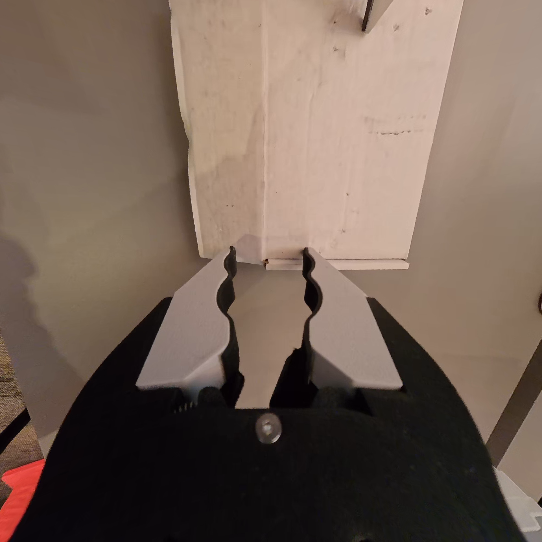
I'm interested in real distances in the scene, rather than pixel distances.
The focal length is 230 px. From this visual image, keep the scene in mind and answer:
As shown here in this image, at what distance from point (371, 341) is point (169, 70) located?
202 millimetres

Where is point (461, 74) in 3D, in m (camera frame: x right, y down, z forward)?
(0.147, -0.152, 0.176)

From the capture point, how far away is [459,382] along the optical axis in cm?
28.9

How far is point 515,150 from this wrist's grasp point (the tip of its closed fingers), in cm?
23.9

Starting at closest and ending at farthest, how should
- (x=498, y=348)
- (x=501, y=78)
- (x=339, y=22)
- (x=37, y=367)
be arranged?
(x=339, y=22) < (x=501, y=78) < (x=37, y=367) < (x=498, y=348)

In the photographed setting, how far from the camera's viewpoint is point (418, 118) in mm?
132

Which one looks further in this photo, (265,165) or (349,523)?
(265,165)

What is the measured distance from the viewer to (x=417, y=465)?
0.044 m

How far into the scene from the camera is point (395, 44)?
0.119 metres

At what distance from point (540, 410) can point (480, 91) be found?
43.8 centimetres

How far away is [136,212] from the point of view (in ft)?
0.578

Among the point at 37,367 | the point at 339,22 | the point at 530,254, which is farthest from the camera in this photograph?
the point at 530,254

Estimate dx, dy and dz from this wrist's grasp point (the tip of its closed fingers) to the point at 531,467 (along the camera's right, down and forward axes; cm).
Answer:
(43.4, 34.2, 22.6)

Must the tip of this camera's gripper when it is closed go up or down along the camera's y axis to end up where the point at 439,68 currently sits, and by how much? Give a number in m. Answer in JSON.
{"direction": "up", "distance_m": 0.096}

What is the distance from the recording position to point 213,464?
0.145ft

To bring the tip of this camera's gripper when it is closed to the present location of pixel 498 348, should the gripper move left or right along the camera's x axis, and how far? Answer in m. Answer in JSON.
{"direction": "right", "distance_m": 0.278}

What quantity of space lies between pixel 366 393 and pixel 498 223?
10.49 inches

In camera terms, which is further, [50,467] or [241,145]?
[241,145]

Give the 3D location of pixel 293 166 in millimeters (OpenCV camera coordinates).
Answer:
(13, -61, 133)

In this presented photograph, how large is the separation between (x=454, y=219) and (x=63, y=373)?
391mm

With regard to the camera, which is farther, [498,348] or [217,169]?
[498,348]

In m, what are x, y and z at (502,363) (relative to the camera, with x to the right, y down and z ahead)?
(0.293, 0.117, 0.288)

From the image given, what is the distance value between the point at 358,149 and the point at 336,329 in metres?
0.112

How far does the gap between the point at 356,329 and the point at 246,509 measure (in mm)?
56

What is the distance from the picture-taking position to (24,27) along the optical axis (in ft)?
0.445

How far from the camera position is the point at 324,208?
5.66 inches

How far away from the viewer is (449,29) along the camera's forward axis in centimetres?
11.9
